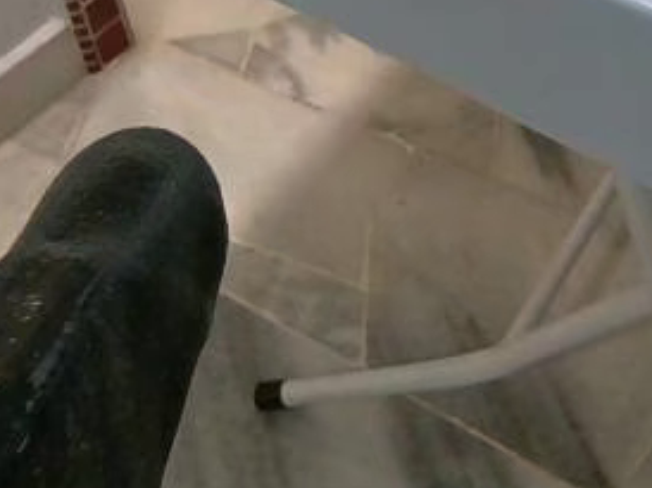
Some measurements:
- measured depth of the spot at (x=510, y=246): 99.2 centimetres
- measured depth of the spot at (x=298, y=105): 111.7 centimetres
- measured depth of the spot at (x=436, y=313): 96.1 centimetres
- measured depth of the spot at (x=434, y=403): 91.7 centimetres
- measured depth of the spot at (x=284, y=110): 111.7 centimetres
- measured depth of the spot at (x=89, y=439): 7.1 centimetres
